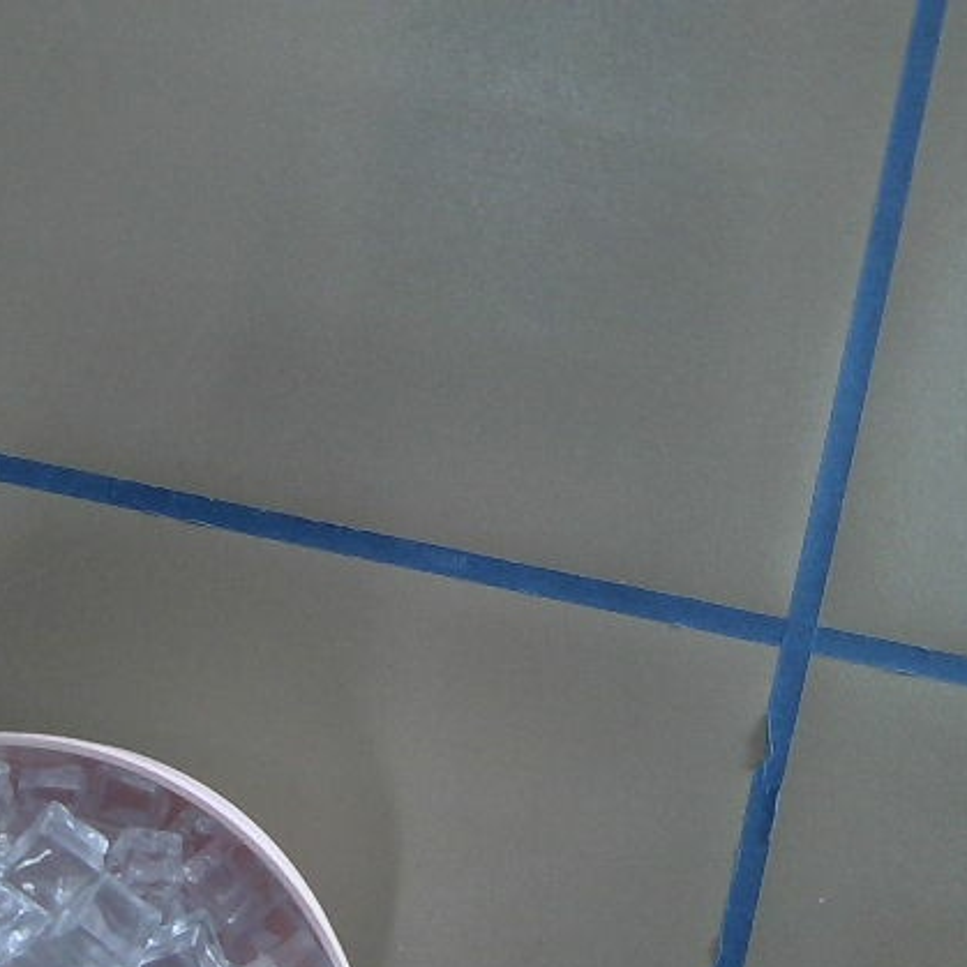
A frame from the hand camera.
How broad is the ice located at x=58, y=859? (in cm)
2.5 centimeters.

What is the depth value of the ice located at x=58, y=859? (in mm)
313 millimeters.

